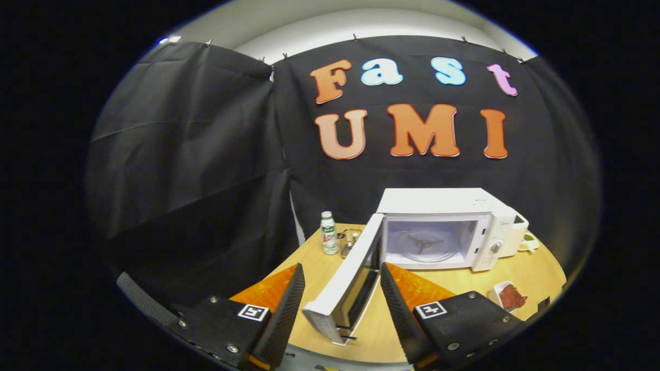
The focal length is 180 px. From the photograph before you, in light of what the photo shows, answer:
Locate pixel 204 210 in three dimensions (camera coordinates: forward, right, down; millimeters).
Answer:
(605, -529, 113)

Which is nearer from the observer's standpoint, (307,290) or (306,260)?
(307,290)

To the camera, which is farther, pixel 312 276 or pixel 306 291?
pixel 312 276

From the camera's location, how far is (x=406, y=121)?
0.744 meters

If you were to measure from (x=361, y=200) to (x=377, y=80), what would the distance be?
0.749m

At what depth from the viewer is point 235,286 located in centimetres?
67.1

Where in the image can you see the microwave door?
(349, 281)

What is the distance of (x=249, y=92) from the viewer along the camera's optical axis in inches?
31.02

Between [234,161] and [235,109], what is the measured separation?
1.027 feet

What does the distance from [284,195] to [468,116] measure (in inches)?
44.17

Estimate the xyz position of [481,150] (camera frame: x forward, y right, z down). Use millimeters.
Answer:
(618, 728, -207)

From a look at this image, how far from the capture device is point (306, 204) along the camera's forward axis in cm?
108.2

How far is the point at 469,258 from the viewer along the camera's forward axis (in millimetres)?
371

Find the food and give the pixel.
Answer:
(511, 296)

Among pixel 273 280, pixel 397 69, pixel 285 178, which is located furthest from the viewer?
pixel 285 178

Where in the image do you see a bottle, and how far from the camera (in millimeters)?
[327, 233], 600 millimeters

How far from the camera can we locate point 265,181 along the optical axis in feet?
3.013

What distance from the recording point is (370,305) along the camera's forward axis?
35.0 centimetres

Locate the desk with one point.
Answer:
(522, 271)

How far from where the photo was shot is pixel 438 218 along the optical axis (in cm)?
37.8

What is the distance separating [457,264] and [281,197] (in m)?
0.928
